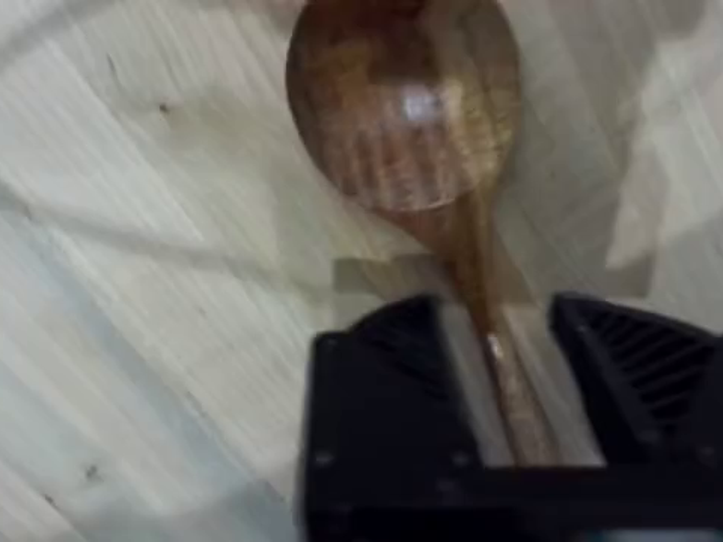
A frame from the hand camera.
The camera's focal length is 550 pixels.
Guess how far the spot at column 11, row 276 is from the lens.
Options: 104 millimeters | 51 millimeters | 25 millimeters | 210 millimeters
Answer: 210 millimeters
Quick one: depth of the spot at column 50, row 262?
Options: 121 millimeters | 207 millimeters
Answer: 207 millimeters
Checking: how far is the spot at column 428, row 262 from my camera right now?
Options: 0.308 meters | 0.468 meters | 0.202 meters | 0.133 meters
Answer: 0.202 meters
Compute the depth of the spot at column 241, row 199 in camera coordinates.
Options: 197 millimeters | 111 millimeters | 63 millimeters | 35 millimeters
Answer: 197 millimeters
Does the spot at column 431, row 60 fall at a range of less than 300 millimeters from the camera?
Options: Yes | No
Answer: Yes
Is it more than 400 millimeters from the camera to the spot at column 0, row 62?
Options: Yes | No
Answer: No
